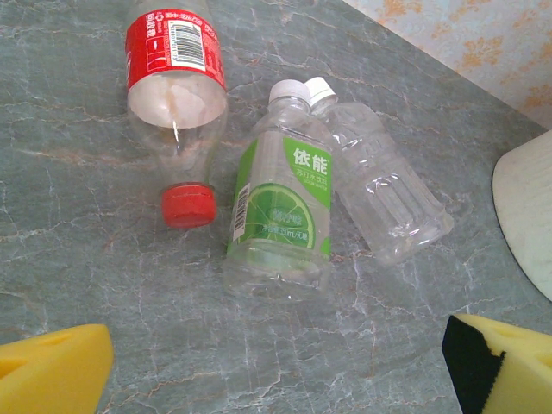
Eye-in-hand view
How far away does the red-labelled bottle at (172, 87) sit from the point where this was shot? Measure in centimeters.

19.1 centimeters.

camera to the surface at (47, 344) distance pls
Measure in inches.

3.1 inches, roughly.

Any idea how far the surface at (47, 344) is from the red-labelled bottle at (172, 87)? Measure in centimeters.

~15.0 centimeters

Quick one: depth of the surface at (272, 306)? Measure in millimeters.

234 millimeters.

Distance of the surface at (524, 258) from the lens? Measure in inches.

Roughly 14.9 inches from the viewpoint.

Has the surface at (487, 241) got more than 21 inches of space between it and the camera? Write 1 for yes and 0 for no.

0

